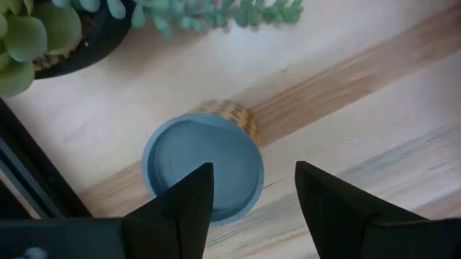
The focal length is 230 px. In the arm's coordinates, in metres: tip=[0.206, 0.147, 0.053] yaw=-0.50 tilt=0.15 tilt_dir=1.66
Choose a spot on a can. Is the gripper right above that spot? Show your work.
Can: pixel (230, 158)
Spot straight below the gripper: (254, 165)
Offset right in the image ≈ -0.012 m
Offset up in the image ≈ 0.001 m
Image right, in the arm's axes = (cos(yaw), sin(yaw)) = (cos(-0.50), sin(-0.50)) = (0.878, -0.479)
Image up, in the arm's axes = (-sin(yaw), cos(yaw)) = (0.479, 0.878)
Move = offset right * image right + offset up * image up = -0.012 * (0.878, -0.479) + 0.001 * (0.479, 0.878) = (-0.010, 0.007) m
New position = tip + move = (0.206, 0.147) + (-0.010, 0.007) = (0.196, 0.154) m
Distance to move = sqrt((-0.010)^2 + 0.007^2) = 0.012 m
Lined up (within 0.02 m)? 0.012 < 0.02, so yes
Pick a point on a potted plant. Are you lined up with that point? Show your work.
Potted plant: pixel (43, 36)
Spot straight below the gripper: (254, 165)
Offset right in the image ≈ -0.094 m
Offset up in the image ≈ 0.062 m
Image right, in the arm's axes = (cos(yaw), sin(yaw)) = (cos(-0.50), sin(-0.50)) = (0.878, -0.479)
Image up, in the arm's axes = (-sin(yaw), cos(yaw)) = (0.479, 0.878)
Move = offset right * image right + offset up * image up = -0.094 * (0.878, -0.479) + 0.062 * (0.479, 0.878) = (-0.053, 0.099) m
New position = tip + move = (0.206, 0.147) + (-0.053, 0.099) = (0.153, 0.246) m
Distance to move = sqrt((-0.053)^2 + 0.099^2) = 0.112 m
Lined up (within 0.02 m)? 0.112 >= 0.02, so no
